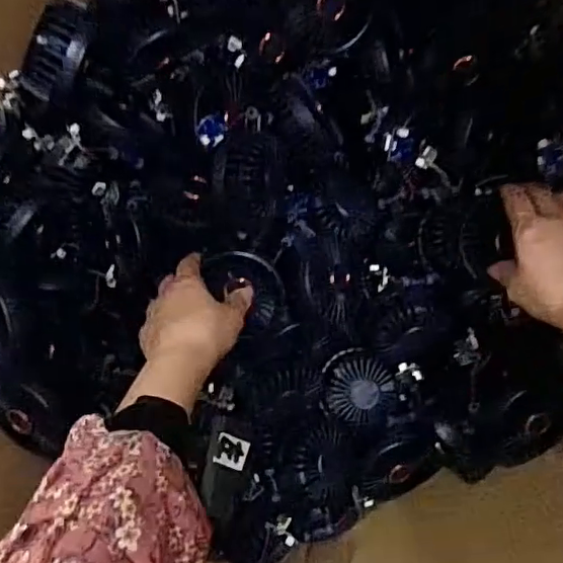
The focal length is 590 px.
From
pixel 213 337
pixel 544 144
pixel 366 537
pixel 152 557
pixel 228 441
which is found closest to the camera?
pixel 152 557

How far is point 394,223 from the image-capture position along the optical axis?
1.990ft

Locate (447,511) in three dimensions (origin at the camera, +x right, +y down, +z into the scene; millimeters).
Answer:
(161, 224, 559)

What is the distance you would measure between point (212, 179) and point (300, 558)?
39.5 cm

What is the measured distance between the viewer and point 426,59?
0.56m

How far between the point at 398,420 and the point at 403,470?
55 mm

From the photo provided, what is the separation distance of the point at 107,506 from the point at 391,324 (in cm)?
36.0

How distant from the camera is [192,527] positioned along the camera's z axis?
32.2 cm

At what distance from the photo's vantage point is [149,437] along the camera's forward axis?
13.30 inches

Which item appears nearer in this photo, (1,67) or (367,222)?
(1,67)

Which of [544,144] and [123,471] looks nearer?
[123,471]

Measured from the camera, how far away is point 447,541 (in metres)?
0.53

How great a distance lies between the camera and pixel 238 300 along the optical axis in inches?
20.07

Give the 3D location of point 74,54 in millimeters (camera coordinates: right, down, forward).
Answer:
(-170, -187, 505)

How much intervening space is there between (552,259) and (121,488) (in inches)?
12.25

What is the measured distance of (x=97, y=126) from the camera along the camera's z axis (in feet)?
1.87

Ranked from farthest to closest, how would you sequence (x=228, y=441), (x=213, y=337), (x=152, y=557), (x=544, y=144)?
(x=544, y=144) → (x=213, y=337) → (x=228, y=441) → (x=152, y=557)

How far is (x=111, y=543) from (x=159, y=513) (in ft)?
0.10

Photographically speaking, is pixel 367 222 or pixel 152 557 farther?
pixel 367 222

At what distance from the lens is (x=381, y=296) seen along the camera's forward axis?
588 millimetres

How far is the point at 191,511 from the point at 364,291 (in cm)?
32.6

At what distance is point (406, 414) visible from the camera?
593 millimetres

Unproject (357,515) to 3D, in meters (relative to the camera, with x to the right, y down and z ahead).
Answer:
(0.081, 0.246, 0.608)
